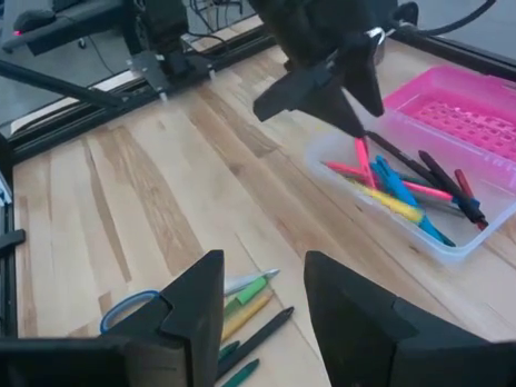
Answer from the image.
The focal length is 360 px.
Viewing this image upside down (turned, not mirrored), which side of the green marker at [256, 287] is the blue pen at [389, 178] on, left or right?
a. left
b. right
a
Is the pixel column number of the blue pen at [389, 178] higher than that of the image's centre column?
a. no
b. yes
b
